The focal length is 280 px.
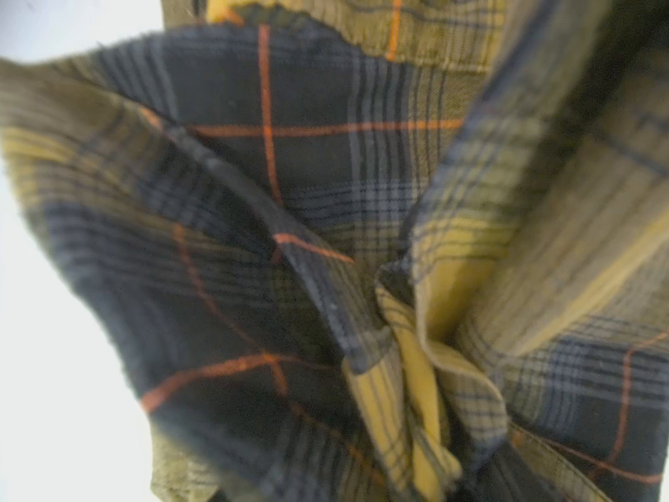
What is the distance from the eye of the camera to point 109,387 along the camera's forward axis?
0.406 feet

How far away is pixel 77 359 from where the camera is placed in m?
0.124

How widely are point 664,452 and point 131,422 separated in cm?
19.9

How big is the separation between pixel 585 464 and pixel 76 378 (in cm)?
19.6

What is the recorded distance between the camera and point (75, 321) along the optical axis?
12.3cm

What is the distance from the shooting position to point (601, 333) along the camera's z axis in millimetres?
82

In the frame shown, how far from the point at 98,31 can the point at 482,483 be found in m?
0.185

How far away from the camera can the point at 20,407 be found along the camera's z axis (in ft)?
0.402

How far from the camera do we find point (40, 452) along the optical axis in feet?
0.402

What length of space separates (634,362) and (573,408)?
0.023m

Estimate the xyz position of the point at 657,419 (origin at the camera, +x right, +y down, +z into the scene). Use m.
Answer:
(0.107, 0.052, 0.086)

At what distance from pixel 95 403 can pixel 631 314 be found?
0.658 feet

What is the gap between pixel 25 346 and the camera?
123 mm

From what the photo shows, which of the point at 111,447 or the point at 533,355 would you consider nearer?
the point at 533,355

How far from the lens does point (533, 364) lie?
0.287 feet

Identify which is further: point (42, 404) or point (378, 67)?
point (42, 404)

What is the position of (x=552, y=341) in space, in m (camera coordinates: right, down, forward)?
(0.069, 0.027, 0.084)

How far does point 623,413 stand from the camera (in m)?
0.087

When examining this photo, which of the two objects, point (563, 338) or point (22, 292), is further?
point (22, 292)

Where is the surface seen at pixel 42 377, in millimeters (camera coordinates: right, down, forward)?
(-121, 49, 123)

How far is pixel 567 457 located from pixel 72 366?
19.2 centimetres
